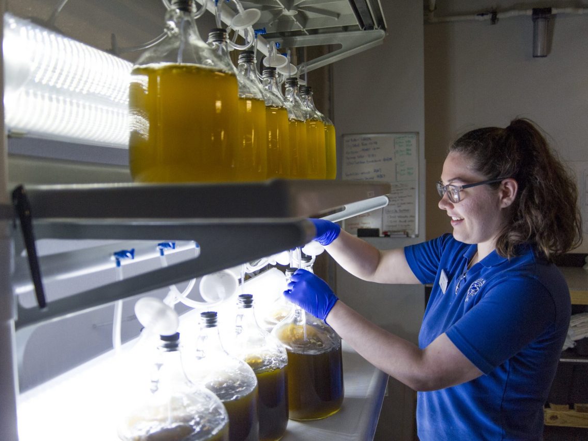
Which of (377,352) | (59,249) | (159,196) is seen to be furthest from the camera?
(377,352)

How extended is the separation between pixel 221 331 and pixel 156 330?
39 centimetres

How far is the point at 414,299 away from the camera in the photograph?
329 centimetres

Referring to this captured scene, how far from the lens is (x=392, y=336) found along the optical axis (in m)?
1.30

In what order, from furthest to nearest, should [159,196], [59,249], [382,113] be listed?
[382,113] → [59,249] → [159,196]

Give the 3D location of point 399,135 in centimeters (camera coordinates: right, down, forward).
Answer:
(75, -60, 330)

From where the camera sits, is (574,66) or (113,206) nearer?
(113,206)

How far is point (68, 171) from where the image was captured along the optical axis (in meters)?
0.67

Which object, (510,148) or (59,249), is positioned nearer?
(59,249)

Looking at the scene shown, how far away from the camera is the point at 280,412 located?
1.02 meters

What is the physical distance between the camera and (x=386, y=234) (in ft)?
11.0

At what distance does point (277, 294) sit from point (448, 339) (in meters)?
0.50

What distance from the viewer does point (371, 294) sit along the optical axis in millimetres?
3367

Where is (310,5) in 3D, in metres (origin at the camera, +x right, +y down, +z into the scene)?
(0.05, -0.65, 1.41)

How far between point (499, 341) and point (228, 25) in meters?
1.17

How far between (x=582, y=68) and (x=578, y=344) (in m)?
2.00

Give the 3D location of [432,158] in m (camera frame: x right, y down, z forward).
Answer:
(1.08, -0.48, 3.63)

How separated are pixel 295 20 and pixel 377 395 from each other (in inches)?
44.5

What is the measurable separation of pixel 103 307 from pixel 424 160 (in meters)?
2.56

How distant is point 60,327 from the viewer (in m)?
1.13

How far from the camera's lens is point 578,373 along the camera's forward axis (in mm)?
2829

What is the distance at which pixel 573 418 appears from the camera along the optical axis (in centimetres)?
283

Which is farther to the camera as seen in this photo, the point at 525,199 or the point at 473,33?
the point at 473,33
